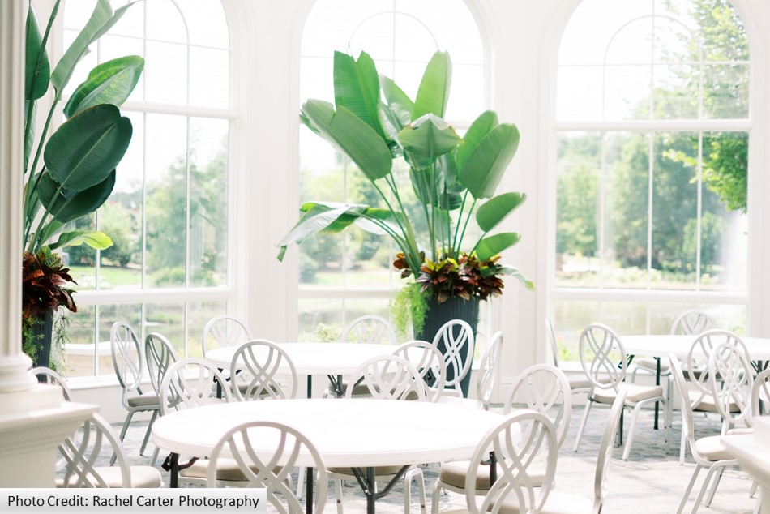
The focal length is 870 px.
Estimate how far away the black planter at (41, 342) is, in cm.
489.8
